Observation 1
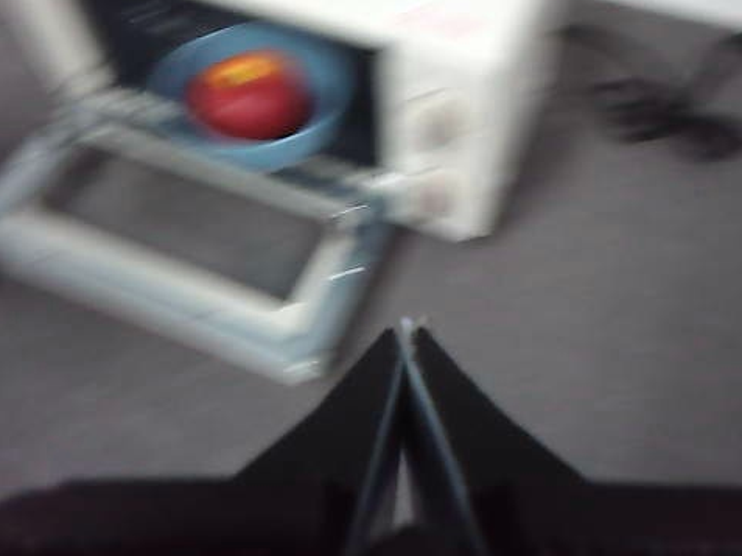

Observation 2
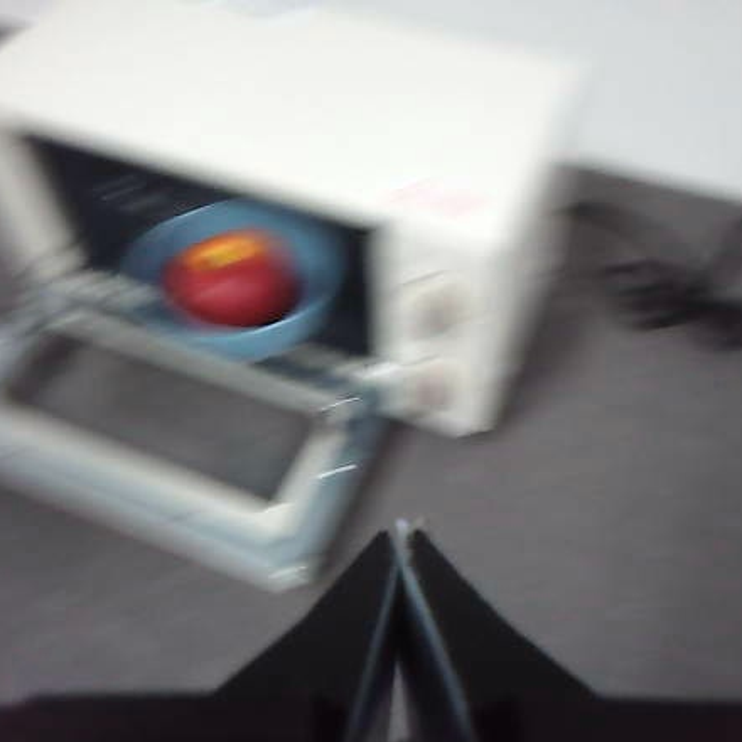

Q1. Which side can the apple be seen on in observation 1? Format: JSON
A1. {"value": "left"}

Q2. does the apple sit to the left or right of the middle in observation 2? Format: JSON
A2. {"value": "left"}

